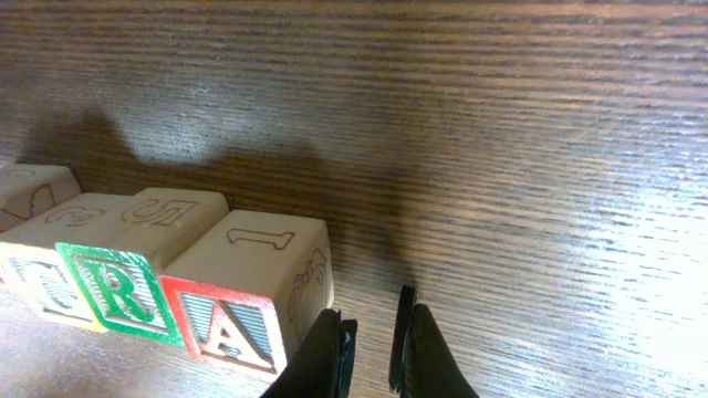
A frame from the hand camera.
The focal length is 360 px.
Q1. Compared with the pale square-edged wooden cube at <40, 280>, is the block at <247, 283> further right or left in the photo?
A1. Right.

Q2. Is the block at <247, 283> wider than 9.7 cm across? Return a boolean.
A2. False

